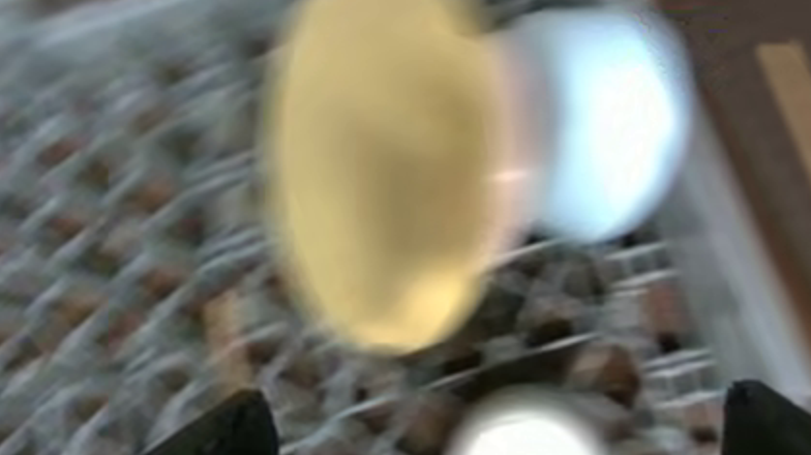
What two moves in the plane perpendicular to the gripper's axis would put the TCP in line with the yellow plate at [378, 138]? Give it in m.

left by 0.04 m, down by 0.02 m

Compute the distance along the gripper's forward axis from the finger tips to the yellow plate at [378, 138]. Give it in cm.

18 cm

